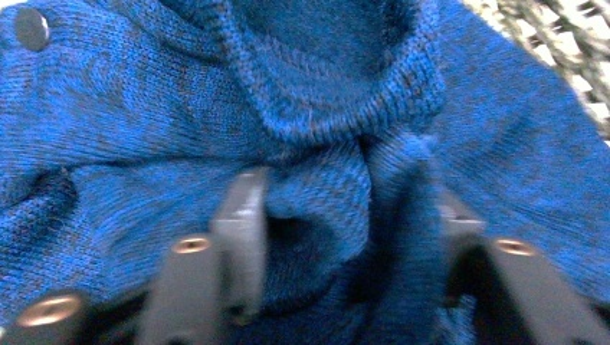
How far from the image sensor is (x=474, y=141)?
96mm

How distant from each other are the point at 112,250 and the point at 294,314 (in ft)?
0.182

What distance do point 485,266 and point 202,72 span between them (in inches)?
3.45

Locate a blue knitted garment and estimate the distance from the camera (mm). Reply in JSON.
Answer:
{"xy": [144, 130], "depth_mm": 90}

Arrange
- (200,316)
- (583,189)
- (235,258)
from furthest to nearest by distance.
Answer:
(583,189), (235,258), (200,316)

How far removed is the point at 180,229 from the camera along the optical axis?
0.089 meters

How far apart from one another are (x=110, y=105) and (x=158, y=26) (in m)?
0.027

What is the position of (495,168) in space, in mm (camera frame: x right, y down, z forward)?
(60, -1, 98)

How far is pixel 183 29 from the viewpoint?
87 millimetres

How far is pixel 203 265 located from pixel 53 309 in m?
0.026

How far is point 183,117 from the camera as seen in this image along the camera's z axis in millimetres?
92

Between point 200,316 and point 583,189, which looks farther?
point 583,189

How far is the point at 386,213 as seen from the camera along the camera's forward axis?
0.282 feet

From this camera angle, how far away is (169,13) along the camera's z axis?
86 mm

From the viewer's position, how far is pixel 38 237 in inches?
3.61

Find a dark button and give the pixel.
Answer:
[33,26]

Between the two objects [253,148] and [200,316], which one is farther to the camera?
[253,148]

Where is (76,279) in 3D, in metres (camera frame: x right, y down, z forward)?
(-0.066, 0.031, 0.090)

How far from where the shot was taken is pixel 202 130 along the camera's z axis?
0.307ft
